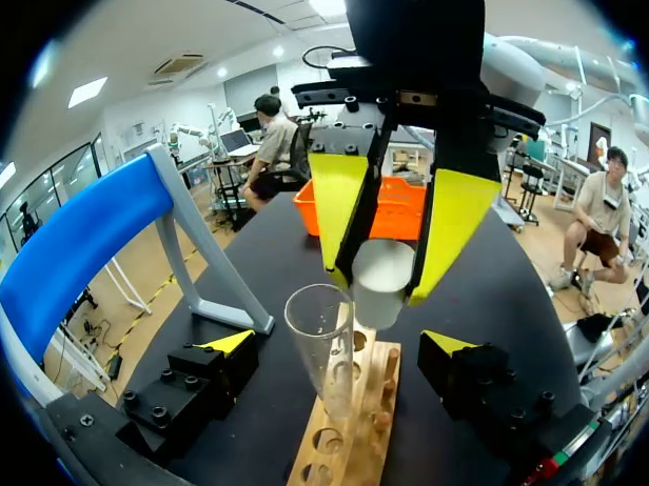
Prompt: When you look at this photo, can you tell me which of the two, the wooden rack at (347,437) or the surface at (351,190), is positioned farther away from the camera that took it?
Response: The wooden rack at (347,437).

Prompt: How far back from the lens is the surface at (266,402)? A rough figure will do.
Response: Around 8 inches.

Prompt: distance from camera to the surface at (241,222)? A rough figure will do.
Response: Around 89 inches.

Prompt: Quick one: depth of the surface at (217,270)? A rough figure will do.
Response: Around 9 inches.

Prompt: So how far away from us is the surface at (196,216) in this picture? A rough figure will do.
Response: Around 8 inches.

Prompt: the depth at the surface at (387,186)? A rough figure will do.
Response: Around 20 inches.

